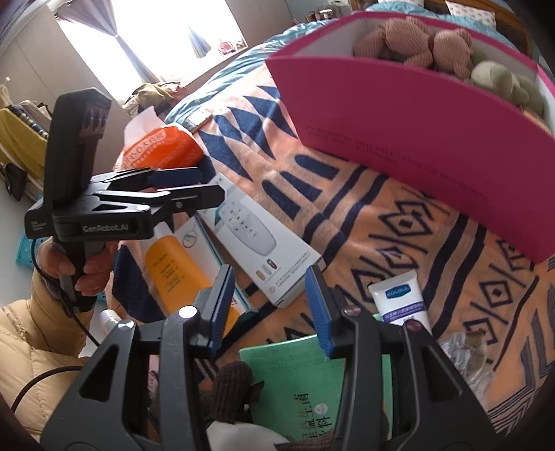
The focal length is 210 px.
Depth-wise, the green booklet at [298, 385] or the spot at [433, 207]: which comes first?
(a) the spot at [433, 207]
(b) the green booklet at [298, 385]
b
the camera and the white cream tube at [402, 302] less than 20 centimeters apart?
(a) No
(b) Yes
b
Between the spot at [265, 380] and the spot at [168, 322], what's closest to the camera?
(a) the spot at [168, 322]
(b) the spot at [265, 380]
a
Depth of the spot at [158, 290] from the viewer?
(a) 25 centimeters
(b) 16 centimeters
b
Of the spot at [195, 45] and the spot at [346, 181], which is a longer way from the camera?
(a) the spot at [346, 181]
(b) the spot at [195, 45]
b
